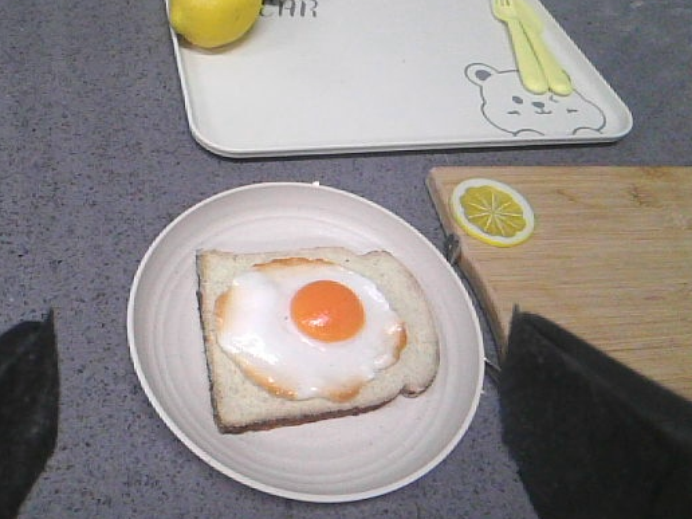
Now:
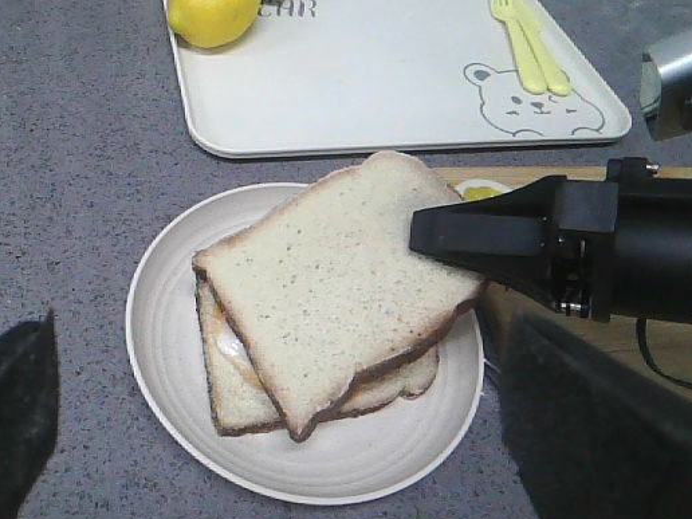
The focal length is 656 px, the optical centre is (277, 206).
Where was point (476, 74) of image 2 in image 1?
[477, 74]
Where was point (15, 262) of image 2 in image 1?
[17, 260]
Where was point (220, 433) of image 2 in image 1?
[221, 431]
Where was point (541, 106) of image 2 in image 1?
[542, 106]
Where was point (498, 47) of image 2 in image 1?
[499, 47]
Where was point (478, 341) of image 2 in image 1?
[478, 339]
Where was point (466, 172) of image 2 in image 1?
[466, 171]
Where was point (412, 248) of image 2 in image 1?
moved
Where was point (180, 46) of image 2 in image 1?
[181, 46]
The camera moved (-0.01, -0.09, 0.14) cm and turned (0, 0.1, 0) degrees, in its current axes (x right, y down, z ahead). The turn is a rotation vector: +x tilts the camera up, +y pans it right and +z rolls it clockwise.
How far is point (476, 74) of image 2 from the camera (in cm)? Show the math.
In image 1: (477, 74)
Lens distortion: small
With the camera's turn undone = (477, 74) rotated by (0, -0.1, 0) degrees = (476, 74)
Shift in x = 476 - 476 = 0 px, too small to triangulate
Depth ≈ 58.4 cm
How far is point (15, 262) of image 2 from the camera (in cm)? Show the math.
In image 1: (17, 260)
Lens distortion: small
With the camera's turn undone = (17, 260) rotated by (0, -0.1, 0) degrees = (16, 260)
Shift in y = 260 - 262 = -2 px, too small to triangulate
Depth ≈ 38.6 cm
